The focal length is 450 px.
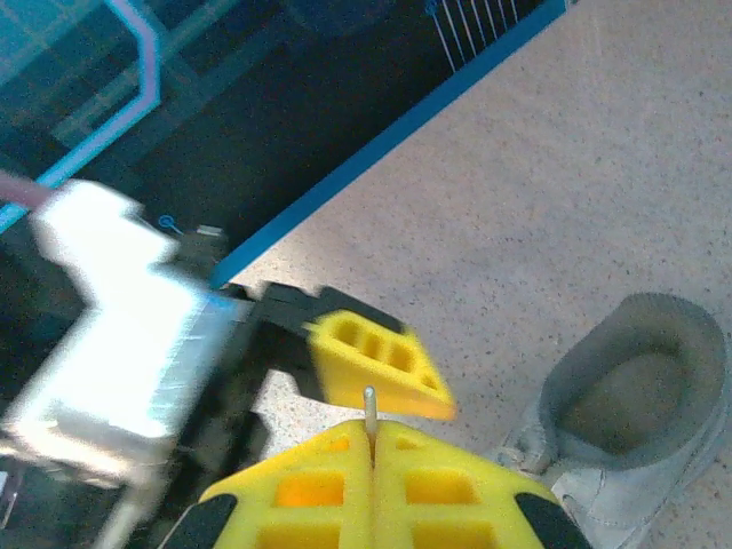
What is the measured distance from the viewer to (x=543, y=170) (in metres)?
0.443

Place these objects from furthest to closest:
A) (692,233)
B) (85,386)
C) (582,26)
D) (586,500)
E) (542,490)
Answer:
1. (582,26)
2. (692,233)
3. (586,500)
4. (85,386)
5. (542,490)

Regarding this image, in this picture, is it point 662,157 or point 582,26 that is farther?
point 582,26

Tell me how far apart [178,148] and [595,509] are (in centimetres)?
53.2

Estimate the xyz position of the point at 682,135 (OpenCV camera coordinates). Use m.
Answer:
(0.279, -0.127, 0.393)

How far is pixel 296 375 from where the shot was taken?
197 mm

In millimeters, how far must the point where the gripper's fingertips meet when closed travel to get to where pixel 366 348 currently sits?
85

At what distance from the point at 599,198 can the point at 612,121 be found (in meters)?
0.098

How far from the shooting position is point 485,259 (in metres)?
0.418

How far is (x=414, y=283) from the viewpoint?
0.441m

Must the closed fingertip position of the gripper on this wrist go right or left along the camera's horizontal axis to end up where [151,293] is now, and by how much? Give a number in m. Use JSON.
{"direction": "left", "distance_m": 0.050}

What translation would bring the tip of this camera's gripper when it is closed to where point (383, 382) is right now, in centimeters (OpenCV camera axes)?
(0.5, 0.5, 8.1)

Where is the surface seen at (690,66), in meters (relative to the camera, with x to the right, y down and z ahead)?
(0.313, -0.206, 0.430)

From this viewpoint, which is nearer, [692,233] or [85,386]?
[85,386]

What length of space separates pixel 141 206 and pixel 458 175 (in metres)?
0.385

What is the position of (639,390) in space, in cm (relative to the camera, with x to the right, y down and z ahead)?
(18.3, 7.5, 29.9)

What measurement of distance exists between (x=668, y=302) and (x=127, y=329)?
0.769 feet

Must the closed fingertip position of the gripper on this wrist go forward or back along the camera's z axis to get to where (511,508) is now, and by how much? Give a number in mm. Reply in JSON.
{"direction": "back", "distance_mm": 34}

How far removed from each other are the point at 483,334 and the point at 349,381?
22.0cm

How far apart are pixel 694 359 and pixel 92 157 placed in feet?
1.874

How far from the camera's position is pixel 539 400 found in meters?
0.236

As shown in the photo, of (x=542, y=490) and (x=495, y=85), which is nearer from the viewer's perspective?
(x=542, y=490)

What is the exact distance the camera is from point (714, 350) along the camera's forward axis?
0.201 metres

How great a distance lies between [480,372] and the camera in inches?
14.14

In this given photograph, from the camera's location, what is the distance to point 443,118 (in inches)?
22.24

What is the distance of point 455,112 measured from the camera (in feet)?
1.836

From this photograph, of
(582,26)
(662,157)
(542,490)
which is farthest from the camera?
(582,26)
